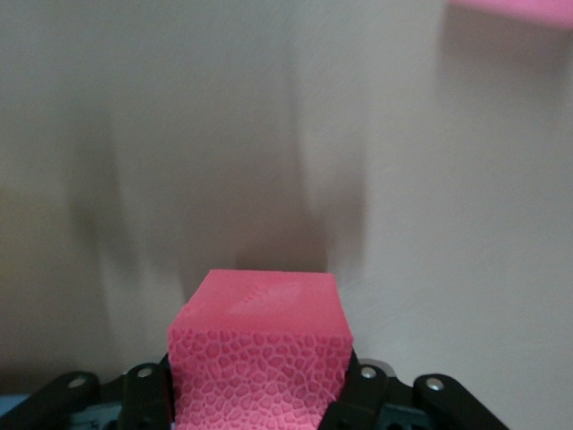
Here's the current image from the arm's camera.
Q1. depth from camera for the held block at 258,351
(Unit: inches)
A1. 4.4

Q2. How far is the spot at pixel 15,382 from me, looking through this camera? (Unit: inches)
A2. 7.6

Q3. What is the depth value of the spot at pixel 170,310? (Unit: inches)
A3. 7.2

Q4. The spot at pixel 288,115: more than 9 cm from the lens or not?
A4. Yes

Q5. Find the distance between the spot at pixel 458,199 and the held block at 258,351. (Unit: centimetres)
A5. 12.3

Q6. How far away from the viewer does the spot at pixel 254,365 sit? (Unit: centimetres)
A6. 11.3

